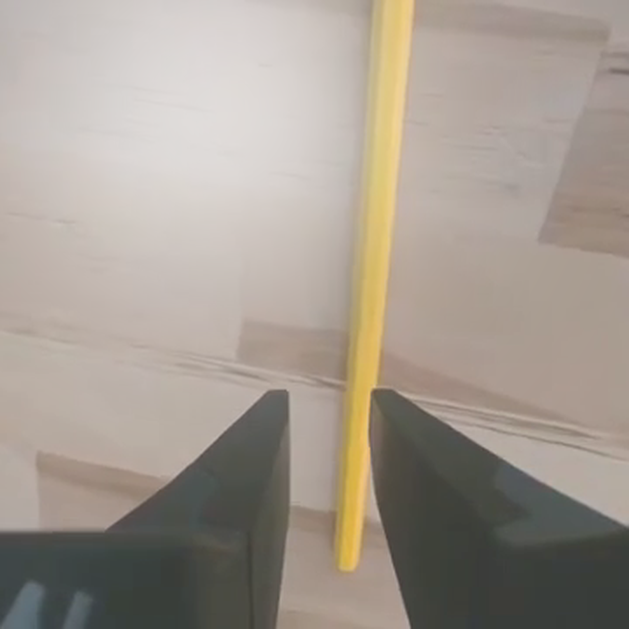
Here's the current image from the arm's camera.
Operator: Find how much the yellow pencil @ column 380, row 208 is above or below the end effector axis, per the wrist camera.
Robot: 0.034 meters up.
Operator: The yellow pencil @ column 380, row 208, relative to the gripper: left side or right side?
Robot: Right.
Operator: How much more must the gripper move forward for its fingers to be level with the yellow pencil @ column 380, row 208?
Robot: 0.028 meters.
